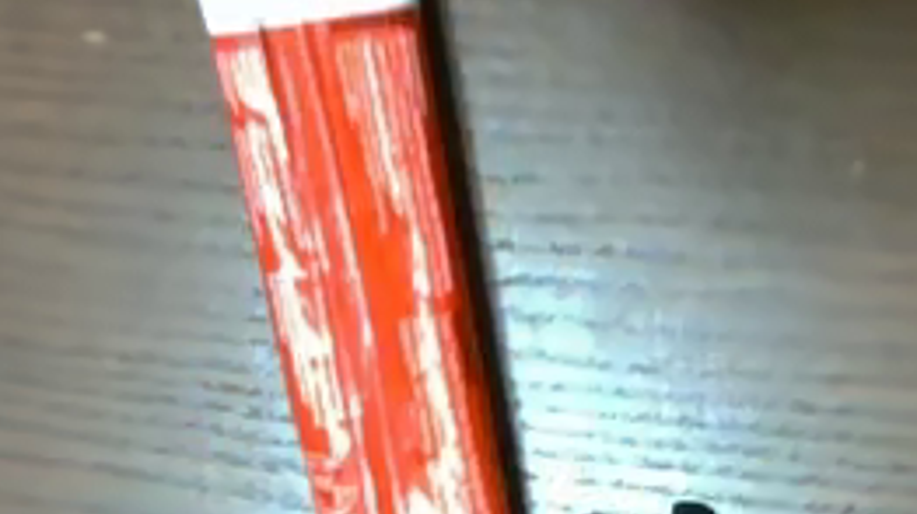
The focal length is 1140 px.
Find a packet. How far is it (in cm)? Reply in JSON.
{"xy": [344, 253], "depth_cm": 15.8}
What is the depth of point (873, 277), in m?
0.157
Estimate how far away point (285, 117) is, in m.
0.155
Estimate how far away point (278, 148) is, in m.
0.157
